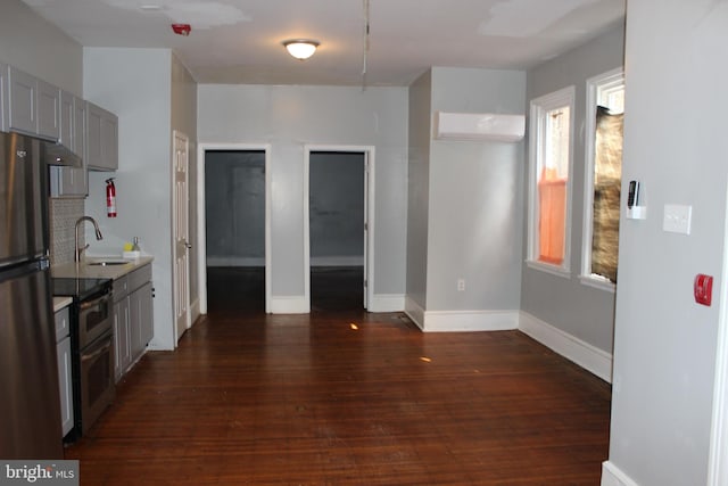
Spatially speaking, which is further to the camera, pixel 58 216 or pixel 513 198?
pixel 513 198

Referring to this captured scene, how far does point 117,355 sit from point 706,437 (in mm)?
3655

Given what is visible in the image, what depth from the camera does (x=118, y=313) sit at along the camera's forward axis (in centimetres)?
414

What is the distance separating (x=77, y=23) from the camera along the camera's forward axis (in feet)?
14.2

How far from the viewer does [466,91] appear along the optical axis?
231 inches

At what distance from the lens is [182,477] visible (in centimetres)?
293

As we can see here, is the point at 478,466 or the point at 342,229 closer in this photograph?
the point at 478,466

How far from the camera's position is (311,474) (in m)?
2.97

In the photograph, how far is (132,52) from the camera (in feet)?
16.7

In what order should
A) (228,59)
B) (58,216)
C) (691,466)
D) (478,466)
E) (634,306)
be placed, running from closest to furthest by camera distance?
(691,466), (634,306), (478,466), (58,216), (228,59)

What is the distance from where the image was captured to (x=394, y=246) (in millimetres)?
6980

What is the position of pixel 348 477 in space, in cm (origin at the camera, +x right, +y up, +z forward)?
(-8, -120, 294)

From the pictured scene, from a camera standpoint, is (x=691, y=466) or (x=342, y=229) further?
(x=342, y=229)

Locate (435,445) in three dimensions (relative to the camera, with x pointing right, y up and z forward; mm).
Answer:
(413, -1177, 3328)

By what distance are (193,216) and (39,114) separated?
10.0 ft

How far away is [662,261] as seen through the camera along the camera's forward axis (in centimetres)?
238

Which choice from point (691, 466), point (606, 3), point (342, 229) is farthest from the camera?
point (342, 229)

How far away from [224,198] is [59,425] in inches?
328

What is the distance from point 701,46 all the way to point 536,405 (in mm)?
2600

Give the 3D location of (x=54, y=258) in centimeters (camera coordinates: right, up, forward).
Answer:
(-244, -13, 451)

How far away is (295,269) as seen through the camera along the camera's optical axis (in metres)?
6.91

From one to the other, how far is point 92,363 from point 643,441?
3.00 meters

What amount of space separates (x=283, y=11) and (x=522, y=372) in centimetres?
333
